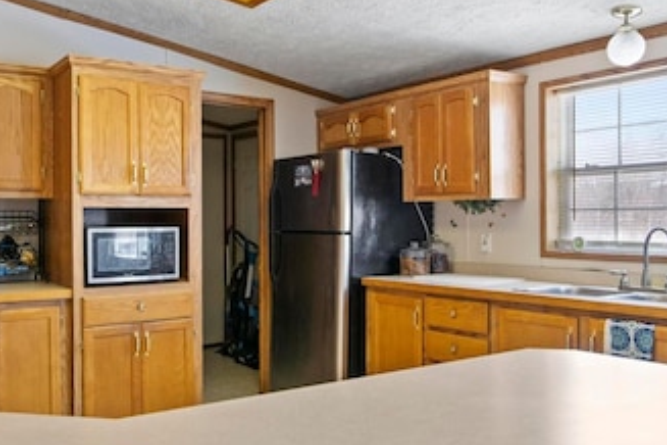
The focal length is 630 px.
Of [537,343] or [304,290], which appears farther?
[304,290]

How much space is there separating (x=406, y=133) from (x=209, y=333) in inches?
116

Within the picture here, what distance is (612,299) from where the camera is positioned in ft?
9.73

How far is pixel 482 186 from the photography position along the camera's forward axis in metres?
3.74

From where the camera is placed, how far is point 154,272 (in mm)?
3512

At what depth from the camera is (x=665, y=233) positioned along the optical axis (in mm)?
3263

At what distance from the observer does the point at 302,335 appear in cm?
415

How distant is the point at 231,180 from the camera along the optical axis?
238 inches

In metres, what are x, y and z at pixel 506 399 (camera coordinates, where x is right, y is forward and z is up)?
(0.32, 1.26, -0.33)

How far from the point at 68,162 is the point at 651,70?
3030 mm

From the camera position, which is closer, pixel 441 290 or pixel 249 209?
pixel 441 290

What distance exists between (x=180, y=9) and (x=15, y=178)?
1335mm

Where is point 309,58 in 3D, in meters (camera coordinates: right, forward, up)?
(-0.17, 4.09, 1.07)

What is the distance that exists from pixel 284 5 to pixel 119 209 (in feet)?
5.09

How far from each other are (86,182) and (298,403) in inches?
96.3

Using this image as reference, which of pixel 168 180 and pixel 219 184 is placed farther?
pixel 219 184

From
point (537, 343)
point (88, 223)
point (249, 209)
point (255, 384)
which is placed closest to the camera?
point (537, 343)

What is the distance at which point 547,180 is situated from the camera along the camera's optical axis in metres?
3.81

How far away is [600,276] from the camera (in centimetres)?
356

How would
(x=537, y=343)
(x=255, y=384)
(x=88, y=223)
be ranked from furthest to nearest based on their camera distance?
(x=255, y=384), (x=88, y=223), (x=537, y=343)

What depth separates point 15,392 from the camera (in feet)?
9.99

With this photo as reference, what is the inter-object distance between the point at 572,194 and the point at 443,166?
0.72m

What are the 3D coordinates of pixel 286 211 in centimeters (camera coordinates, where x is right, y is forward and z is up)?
(-34, 428, 8)
